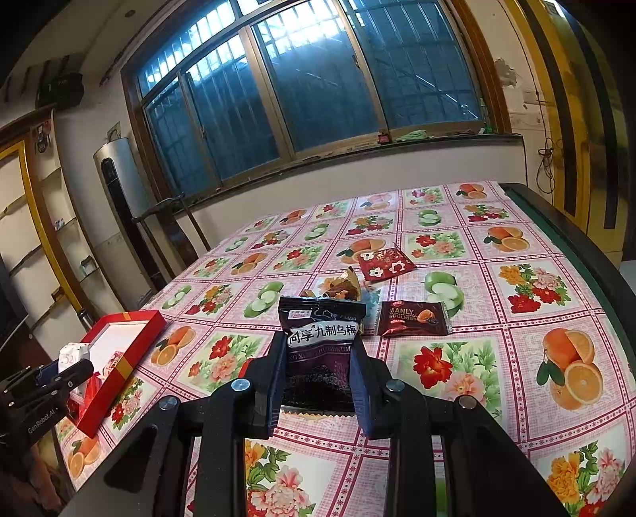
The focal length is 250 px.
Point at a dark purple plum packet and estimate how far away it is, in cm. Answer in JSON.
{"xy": [321, 329], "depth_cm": 11.4}
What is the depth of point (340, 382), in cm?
10.4
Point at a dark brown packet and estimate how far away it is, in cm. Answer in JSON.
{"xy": [400, 316], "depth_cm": 22.4}
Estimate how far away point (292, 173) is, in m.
1.38
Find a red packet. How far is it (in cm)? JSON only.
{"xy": [382, 264], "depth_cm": 31.7}
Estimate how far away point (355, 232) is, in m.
0.48
